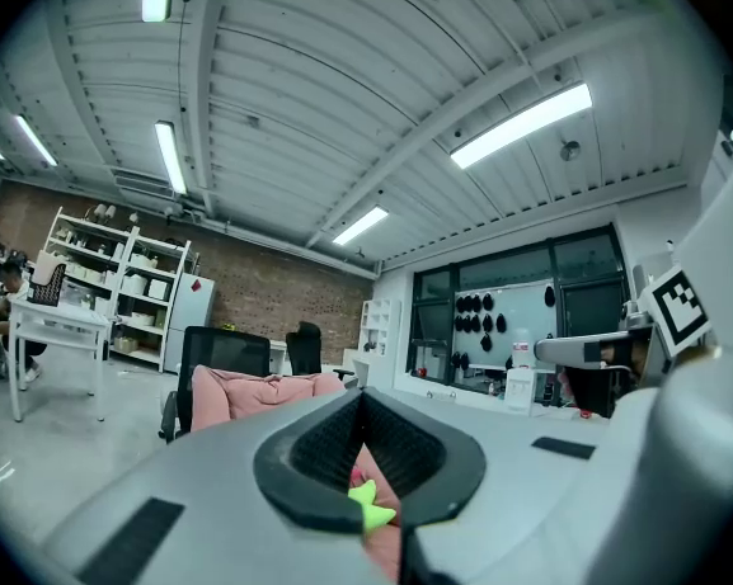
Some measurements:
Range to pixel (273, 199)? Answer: 2541 millimetres
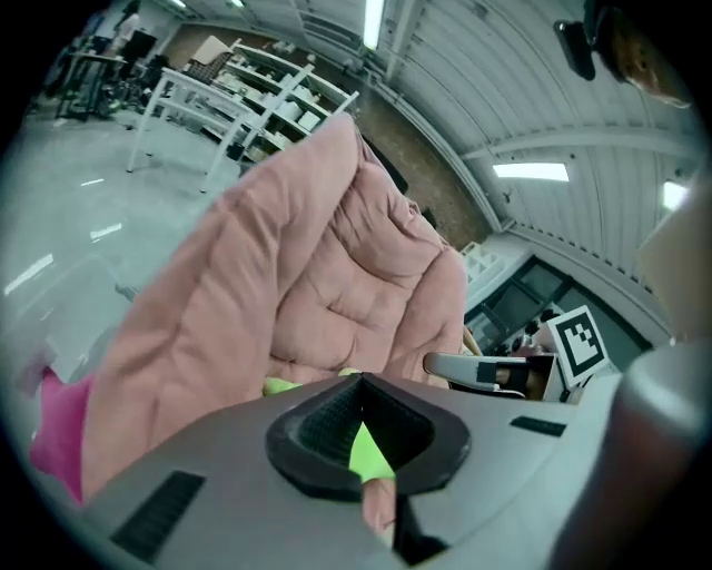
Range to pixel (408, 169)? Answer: 2687 millimetres
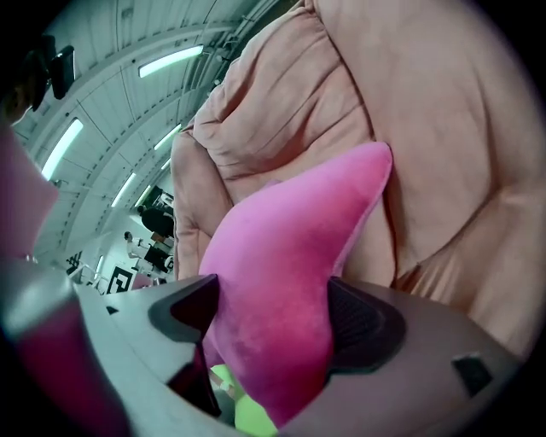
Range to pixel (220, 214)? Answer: 325 millimetres
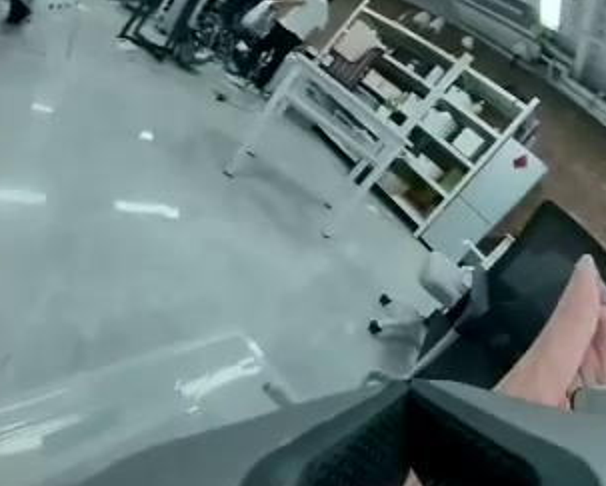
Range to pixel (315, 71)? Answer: 1414 millimetres
